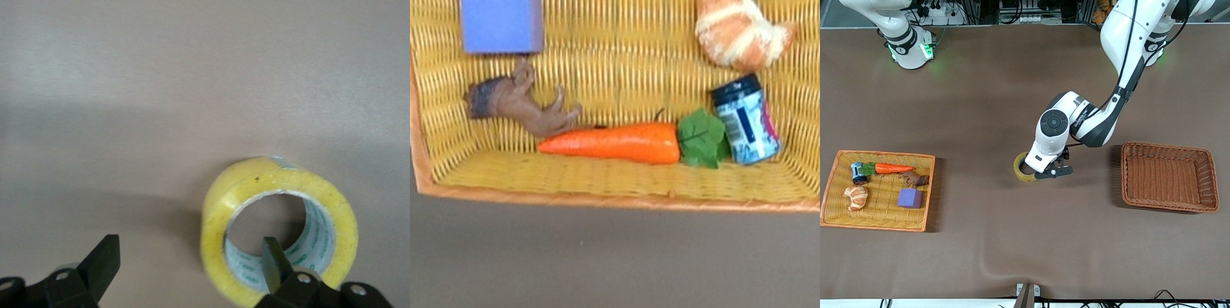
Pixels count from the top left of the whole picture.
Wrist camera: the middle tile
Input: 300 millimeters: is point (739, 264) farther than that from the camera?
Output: yes
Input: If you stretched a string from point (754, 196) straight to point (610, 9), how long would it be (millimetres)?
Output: 226 millimeters
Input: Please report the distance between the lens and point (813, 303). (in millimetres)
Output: 567 millimeters
